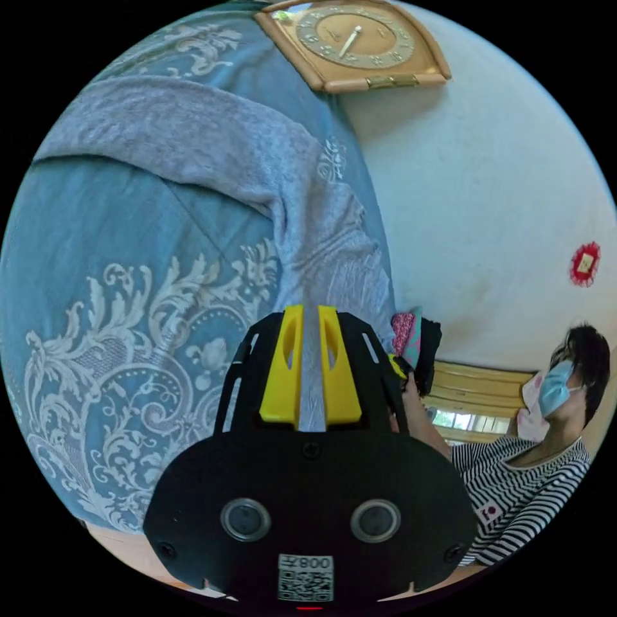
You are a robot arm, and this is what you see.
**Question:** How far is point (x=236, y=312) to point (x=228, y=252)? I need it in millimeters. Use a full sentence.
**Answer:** The 3D distance between point (x=236, y=312) and point (x=228, y=252) comes to 75 millimeters.

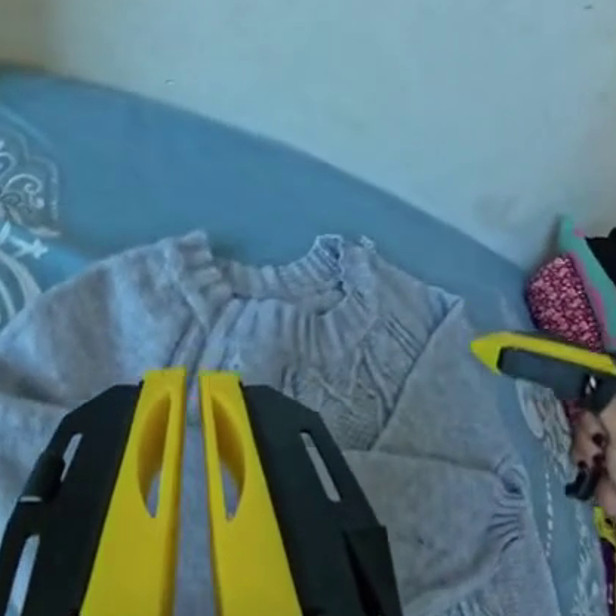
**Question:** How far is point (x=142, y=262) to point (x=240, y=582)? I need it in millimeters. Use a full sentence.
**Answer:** The 3D distance between point (x=142, y=262) and point (x=240, y=582) comes to 259 millimeters.

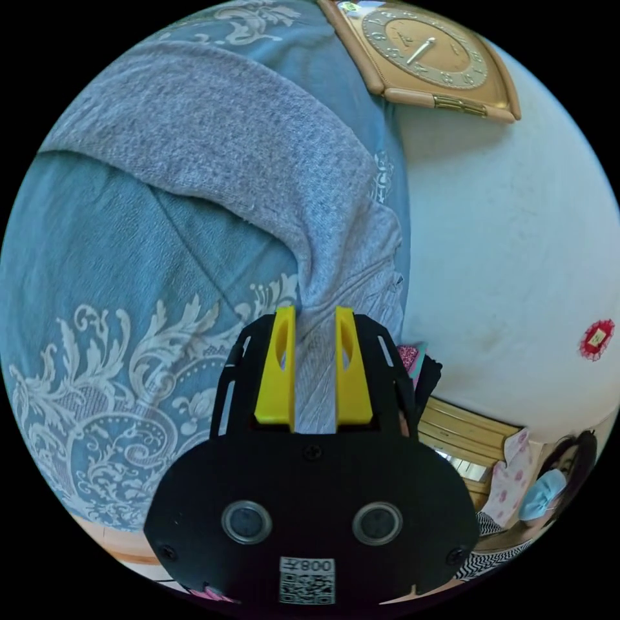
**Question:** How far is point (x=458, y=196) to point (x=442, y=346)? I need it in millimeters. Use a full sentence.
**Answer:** The 3D distance between point (x=458, y=196) and point (x=442, y=346) comes to 954 millimeters.

